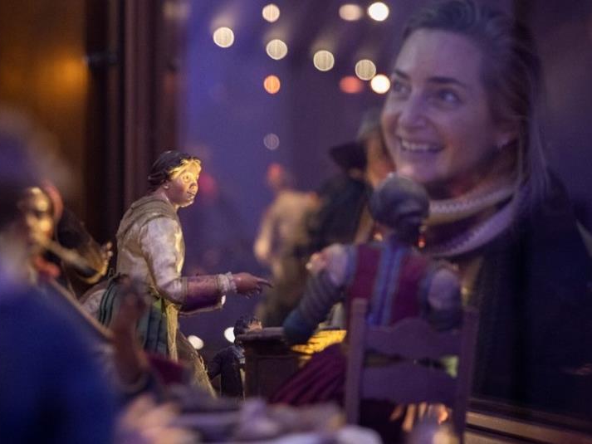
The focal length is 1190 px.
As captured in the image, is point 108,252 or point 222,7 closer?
point 108,252

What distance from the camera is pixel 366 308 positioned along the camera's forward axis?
3582 mm

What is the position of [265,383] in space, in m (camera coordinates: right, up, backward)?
(-0.12, -0.63, -4.61)

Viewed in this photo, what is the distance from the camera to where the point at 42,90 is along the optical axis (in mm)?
8930

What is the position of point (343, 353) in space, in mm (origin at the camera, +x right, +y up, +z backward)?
(147, -410, -3693)

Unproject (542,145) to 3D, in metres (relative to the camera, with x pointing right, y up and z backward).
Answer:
(1.14, 0.35, -5.49)

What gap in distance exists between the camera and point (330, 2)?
7.18 meters

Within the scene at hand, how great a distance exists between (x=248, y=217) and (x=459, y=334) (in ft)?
15.7

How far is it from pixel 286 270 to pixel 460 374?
3671 mm

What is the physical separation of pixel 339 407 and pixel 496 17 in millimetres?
2656

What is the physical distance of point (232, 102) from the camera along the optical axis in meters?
8.35

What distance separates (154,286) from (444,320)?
5.69 ft

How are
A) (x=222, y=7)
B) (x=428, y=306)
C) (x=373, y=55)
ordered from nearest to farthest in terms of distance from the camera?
1. (x=428, y=306)
2. (x=373, y=55)
3. (x=222, y=7)

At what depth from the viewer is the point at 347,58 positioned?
273 inches

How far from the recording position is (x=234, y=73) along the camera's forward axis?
328 inches

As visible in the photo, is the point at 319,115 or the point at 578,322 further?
the point at 319,115

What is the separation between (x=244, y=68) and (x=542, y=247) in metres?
3.27

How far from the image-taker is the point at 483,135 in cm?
566

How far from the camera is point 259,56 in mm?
8020

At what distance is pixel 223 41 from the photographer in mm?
8438

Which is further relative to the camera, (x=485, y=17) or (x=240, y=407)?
(x=485, y=17)

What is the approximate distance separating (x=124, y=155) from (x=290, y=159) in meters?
1.81

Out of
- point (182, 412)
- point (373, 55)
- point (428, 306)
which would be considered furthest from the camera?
point (373, 55)
